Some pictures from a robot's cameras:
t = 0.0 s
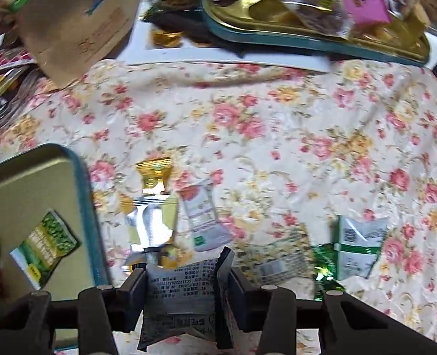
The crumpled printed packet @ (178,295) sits 4.8 inches from the camera.
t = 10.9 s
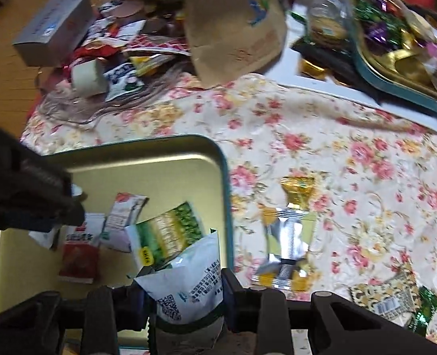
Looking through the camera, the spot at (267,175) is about 11.9 inches away.
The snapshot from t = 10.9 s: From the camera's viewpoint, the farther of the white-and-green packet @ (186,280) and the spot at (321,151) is the spot at (321,151).
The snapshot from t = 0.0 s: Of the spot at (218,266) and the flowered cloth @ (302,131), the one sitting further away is the flowered cloth @ (302,131).
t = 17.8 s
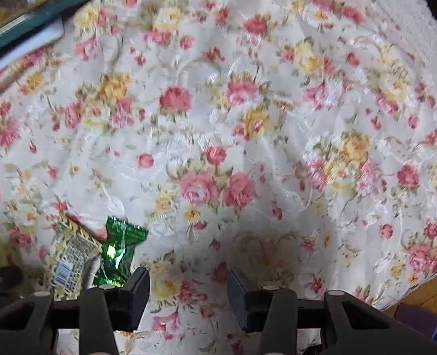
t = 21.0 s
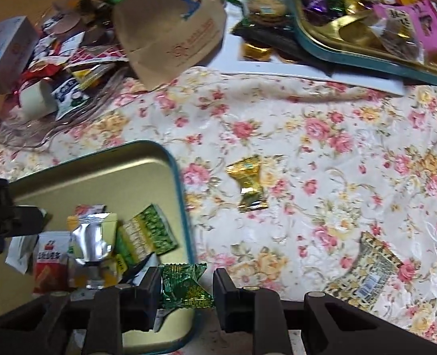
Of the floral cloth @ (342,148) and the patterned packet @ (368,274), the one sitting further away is the floral cloth.
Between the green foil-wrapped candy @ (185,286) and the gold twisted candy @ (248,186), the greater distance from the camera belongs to the gold twisted candy.
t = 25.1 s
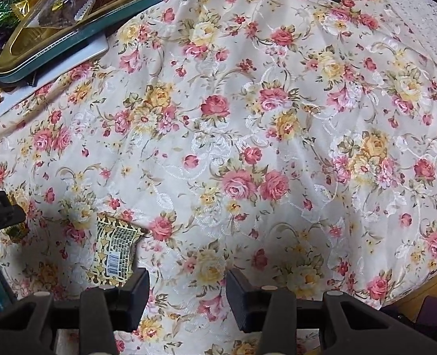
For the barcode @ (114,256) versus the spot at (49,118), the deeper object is the spot at (49,118).
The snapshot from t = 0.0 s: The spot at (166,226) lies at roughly 10.1 inches from the camera.
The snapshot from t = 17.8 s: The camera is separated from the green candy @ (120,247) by 8.4 inches.
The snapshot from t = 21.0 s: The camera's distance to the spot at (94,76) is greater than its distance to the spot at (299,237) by 2.0 inches.
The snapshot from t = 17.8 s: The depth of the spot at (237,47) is 9.6 inches.
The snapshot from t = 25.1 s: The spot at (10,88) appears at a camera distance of 11.7 inches.
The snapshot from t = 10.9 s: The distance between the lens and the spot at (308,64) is 13.1 inches.
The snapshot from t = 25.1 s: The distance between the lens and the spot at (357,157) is 9.8 inches.
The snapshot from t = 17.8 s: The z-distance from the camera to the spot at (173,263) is 8.6 inches.
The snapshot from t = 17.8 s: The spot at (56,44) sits 9.4 inches from the camera.
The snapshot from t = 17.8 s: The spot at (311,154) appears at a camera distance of 9.0 inches.
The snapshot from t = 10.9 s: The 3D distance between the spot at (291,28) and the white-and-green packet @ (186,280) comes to 14.9 inches.
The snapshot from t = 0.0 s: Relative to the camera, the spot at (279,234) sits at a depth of 10.5 inches.
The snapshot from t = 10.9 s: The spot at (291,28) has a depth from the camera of 14.6 inches.
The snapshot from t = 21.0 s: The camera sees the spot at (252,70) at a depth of 12.6 inches.
